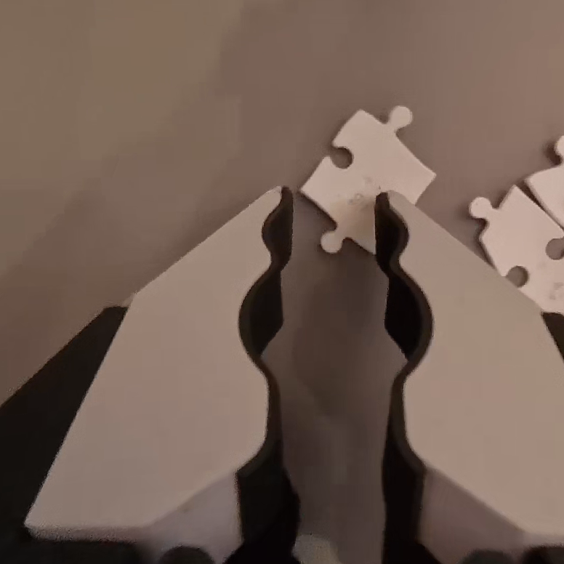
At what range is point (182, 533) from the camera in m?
0.068

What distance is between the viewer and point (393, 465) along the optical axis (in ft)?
0.256

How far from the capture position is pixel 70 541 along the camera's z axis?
0.066 meters

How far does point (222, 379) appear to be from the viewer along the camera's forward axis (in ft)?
0.273

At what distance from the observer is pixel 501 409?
7.6 cm

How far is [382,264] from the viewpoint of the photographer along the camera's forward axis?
0.425 ft

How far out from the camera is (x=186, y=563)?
62mm

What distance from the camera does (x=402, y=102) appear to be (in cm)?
15.2
